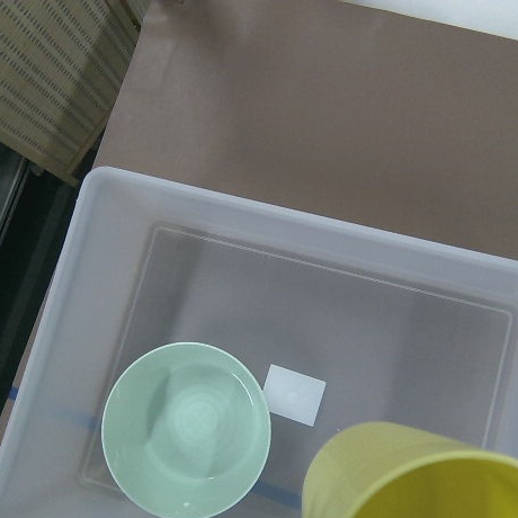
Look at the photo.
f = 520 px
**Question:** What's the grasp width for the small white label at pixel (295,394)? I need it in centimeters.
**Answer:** 4.6

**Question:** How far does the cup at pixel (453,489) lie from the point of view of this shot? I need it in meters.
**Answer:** 0.201

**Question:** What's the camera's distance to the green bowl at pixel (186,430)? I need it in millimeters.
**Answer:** 405

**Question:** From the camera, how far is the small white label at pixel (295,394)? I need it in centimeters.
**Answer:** 40.2

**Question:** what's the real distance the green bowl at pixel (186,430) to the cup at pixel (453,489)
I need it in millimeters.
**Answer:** 248

